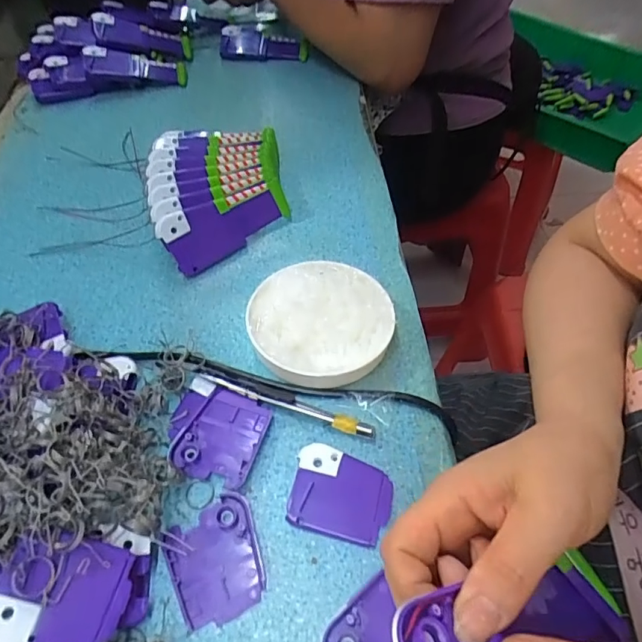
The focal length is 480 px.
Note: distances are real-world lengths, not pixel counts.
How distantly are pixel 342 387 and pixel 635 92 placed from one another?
1.146 meters

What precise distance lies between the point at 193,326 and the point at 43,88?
1.366 ft

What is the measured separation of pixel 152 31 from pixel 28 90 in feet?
0.595

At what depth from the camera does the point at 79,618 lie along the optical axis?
0.772 feet

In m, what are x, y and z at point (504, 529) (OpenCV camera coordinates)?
(0.078, 0.089, 0.204)

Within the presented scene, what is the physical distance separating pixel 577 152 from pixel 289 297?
2.691 feet

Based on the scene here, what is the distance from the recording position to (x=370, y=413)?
32.9cm

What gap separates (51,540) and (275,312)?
19.4 cm

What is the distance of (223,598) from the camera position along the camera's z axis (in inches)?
10.55

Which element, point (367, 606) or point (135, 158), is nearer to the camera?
point (367, 606)

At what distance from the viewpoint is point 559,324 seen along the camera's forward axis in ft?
1.014

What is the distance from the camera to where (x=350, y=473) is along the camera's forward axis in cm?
30.4

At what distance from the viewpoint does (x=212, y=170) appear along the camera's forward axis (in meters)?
0.444

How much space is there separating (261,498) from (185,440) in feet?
0.204

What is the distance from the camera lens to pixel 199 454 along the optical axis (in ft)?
1.016

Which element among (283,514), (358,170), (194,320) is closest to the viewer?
(283,514)

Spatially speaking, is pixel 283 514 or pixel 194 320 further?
pixel 194 320

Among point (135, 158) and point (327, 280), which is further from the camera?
point (135, 158)

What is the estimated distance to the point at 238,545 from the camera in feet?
0.930

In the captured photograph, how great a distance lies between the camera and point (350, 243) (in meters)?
0.434

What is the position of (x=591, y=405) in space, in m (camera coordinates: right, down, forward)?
(0.138, 0.043, 0.244)

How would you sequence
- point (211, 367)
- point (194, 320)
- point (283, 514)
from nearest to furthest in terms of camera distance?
point (283, 514) → point (211, 367) → point (194, 320)

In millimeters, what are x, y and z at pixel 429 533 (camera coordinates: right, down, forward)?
(49, 96, 214)
